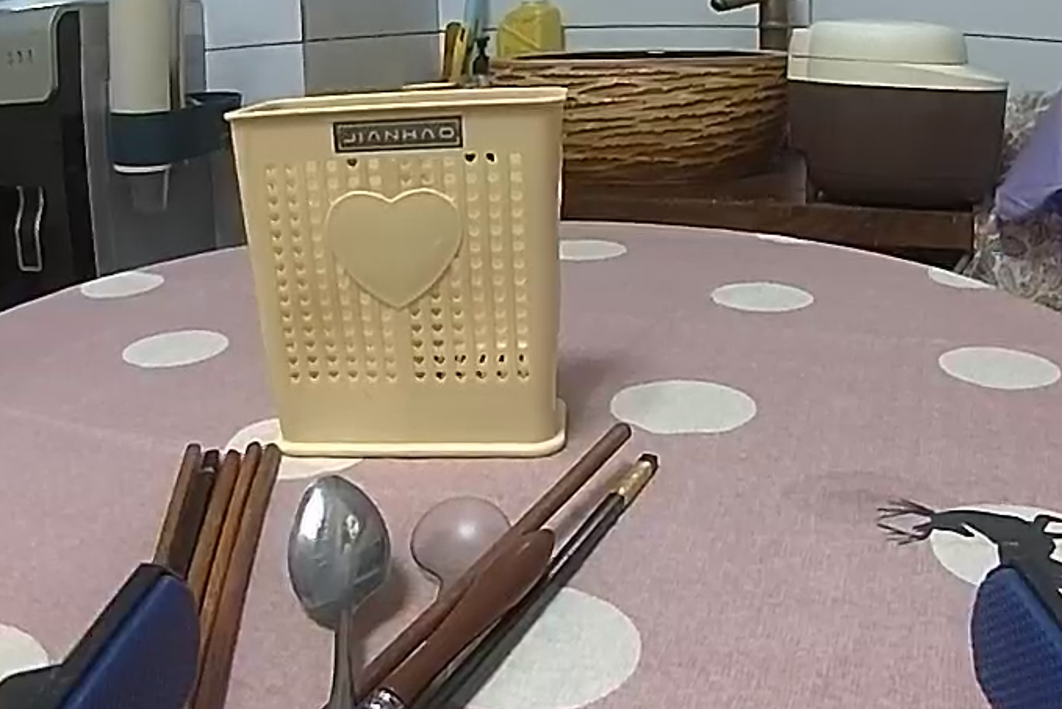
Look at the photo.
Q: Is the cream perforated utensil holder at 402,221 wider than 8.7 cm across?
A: Yes
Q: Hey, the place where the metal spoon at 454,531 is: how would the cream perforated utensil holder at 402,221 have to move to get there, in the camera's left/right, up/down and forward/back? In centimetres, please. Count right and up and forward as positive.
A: [2.9, -11.3, -6.0]
